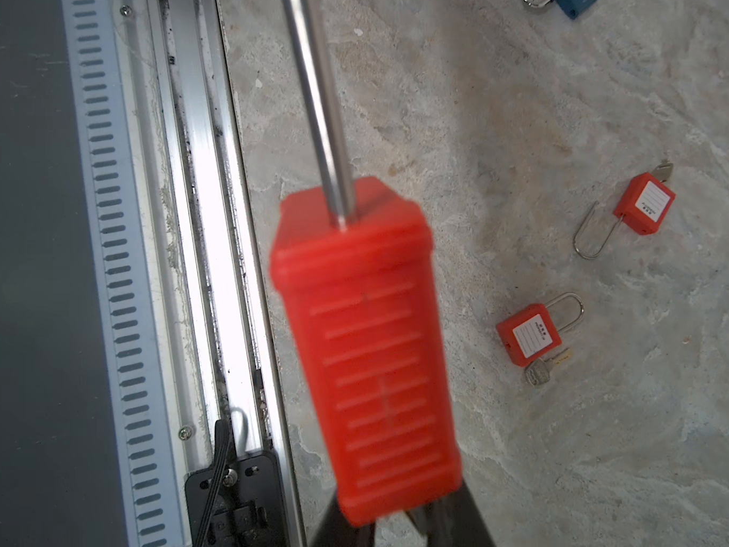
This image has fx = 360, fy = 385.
What's the left-right and up-down distance between where the gripper is pointing and the red ribbed plastic padlock at <370, 367>? Answer in a sentence.
I'd say 0.3 cm left and 4.6 cm up.

So is the silver-headed key at <540, 371> left of the fingers, or right of them? Answer in a sentence.
That's right.

How far should the end effector advance along its axis to be level with the white label at <529, 337>? Tell me briefly.
Around 19.8 cm forward.

